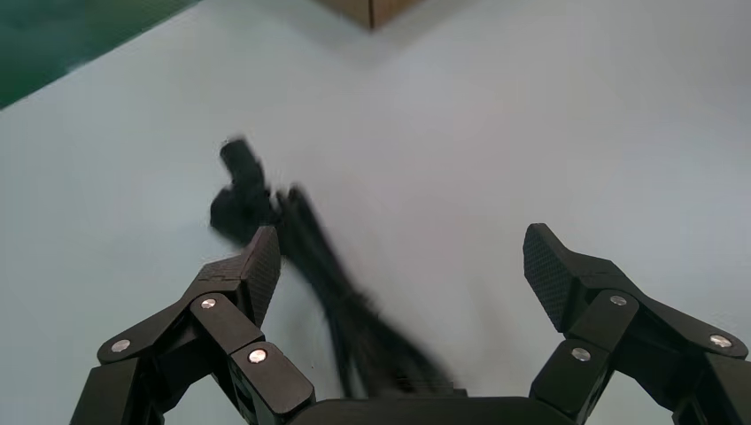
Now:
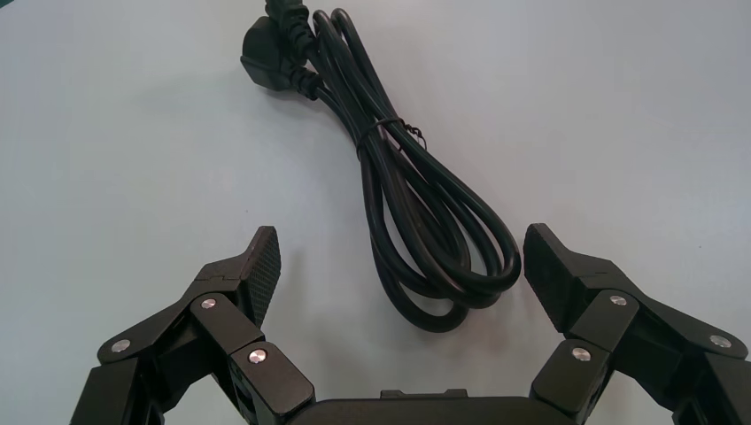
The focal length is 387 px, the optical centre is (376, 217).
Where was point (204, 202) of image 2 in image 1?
hidden
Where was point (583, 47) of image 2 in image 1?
[488, 189]
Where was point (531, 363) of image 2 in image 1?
out of view
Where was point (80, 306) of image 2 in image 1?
out of view
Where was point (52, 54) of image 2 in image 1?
out of view
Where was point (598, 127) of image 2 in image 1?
[507, 263]
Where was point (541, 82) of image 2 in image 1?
[459, 223]
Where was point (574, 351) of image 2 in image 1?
on the gripper
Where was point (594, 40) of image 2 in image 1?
[496, 182]
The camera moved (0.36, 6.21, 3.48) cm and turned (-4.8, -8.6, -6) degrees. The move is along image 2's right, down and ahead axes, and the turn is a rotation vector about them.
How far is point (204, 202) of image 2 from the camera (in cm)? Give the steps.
Same point in image 1: hidden, so can't triangulate
Depth by eye ≈ 21.0 cm
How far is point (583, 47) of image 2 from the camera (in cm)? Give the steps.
Same point in image 1: (488, 189)
Lens distortion: small
With the camera's turn undone = (488, 189) rotated by (4.8, 8.6, 6) degrees = (560, 169)
Disparity in y = 169 - 47 = 122 px
Pixels from centre = 169 - 217 = -48 px
Depth = (focal length * move down - pixels from centre * move ahead) / disparity = (387 * 6.21 - (-48) * 3.48) / 122 = (2403.27 - (-167.04)) / 122 = 2570.31 / 122 = 21.1 cm
